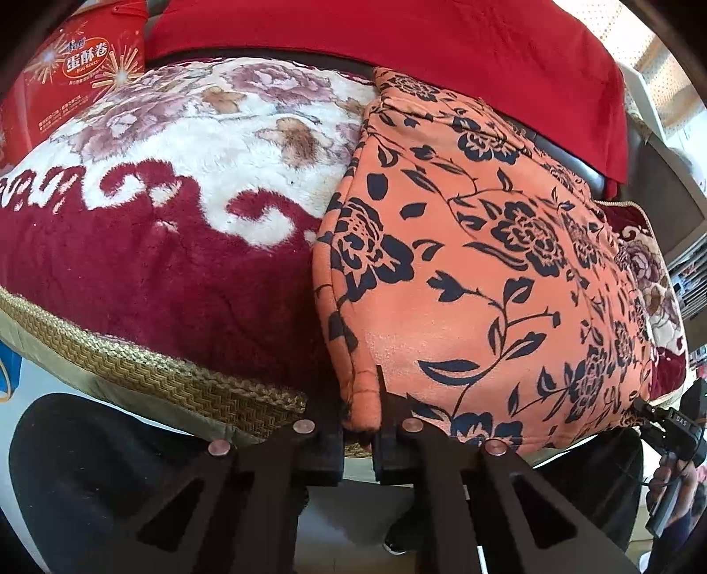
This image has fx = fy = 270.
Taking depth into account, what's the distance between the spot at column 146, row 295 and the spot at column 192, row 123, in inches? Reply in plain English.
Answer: The actual distance between the spot at column 146, row 295 and the spot at column 192, row 123 is close to 6.1 inches.
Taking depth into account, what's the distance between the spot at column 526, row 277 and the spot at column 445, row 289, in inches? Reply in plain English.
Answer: The actual distance between the spot at column 526, row 277 and the spot at column 445, row 289 is close to 3.0 inches.
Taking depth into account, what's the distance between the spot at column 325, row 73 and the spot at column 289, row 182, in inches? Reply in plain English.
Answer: The actual distance between the spot at column 325, row 73 and the spot at column 289, row 182 is close to 10.7 inches.
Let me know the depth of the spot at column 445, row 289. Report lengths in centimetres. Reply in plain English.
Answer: From where the picture was taken, the spot at column 445, row 289 is about 15.1 centimetres away.
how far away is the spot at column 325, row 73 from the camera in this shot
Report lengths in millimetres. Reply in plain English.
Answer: In this image, the depth of the spot at column 325, row 73 is roughly 286 millimetres.
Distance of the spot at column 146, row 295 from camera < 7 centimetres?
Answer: nope
